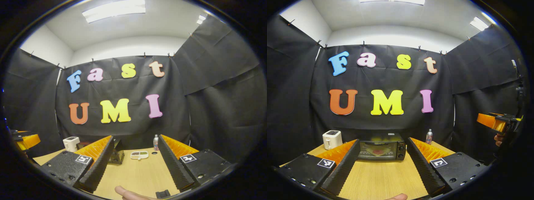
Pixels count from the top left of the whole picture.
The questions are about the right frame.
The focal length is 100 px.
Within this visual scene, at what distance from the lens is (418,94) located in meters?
1.076

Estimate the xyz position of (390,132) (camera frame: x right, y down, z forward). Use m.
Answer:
(-0.090, 0.363, 0.922)

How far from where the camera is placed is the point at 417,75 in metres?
1.114

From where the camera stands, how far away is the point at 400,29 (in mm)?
1460

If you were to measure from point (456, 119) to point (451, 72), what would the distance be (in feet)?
2.204

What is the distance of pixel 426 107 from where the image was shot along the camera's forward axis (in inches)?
41.67

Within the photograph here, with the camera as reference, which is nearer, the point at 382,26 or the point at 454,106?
the point at 454,106

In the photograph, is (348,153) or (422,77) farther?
(422,77)

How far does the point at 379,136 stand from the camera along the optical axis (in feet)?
2.010

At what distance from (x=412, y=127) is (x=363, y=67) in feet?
3.030

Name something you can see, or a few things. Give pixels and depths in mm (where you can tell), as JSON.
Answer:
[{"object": "oven", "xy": [381, 150], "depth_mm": 514}, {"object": "table", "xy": [382, 179]}]

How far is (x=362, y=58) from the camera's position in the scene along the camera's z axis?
97.6cm

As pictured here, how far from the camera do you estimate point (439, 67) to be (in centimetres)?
115.1

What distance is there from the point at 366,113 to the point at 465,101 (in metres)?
1.115

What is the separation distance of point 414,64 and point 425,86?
34.9 cm

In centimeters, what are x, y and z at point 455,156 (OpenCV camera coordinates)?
(6.1, 6.5, 7.4)

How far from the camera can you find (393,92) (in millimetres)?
1008

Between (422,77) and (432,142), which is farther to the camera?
(422,77)
